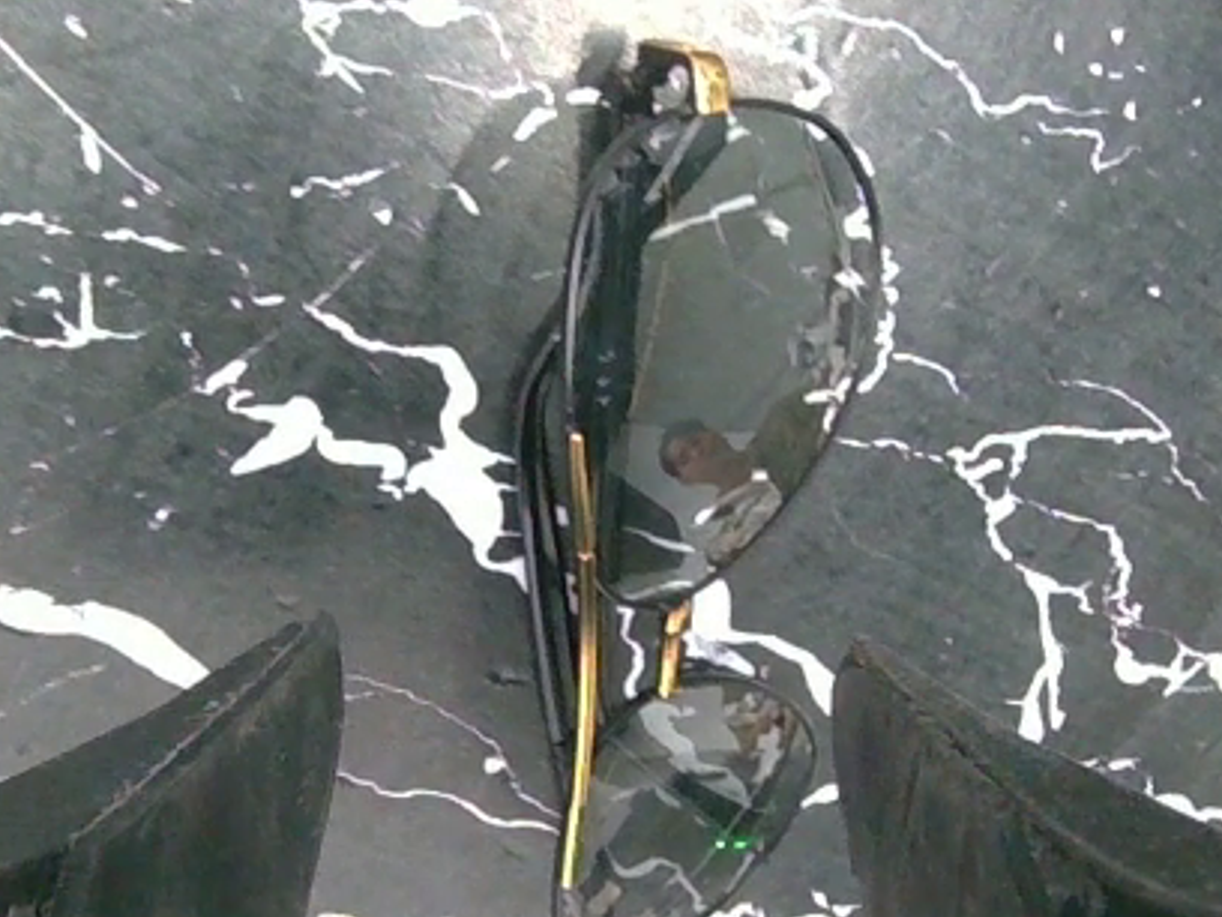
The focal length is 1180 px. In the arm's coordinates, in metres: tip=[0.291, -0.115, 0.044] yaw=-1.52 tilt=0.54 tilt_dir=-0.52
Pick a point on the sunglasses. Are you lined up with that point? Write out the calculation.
Sunglasses: pixel (669, 567)
Going straight down, the gripper lands at: (568, 651)
Error right in the image ≈ 0.013 m
Error up in the image ≈ 0.010 m
Image right, in the arm's axes = (cos(yaw), sin(yaw)) = (cos(-1.52), sin(-1.52)) = (0.051, -0.999)
Image up, in the arm's axes = (-sin(yaw), cos(yaw)) = (0.999, 0.051)
Move = error right × image right + error up × image up = 0.013 × (0.051, -0.999) + 0.010 × (0.999, 0.051) = (0.011, -0.012) m
Goal = tip + move = (0.291, -0.115) + (0.011, -0.012) = (0.302, -0.127) m
Length of the move = √(0.011² + (-0.012)²) = 0.016 m
Lined up (within 0.02 m)? 0.016 < 0.02, so yes
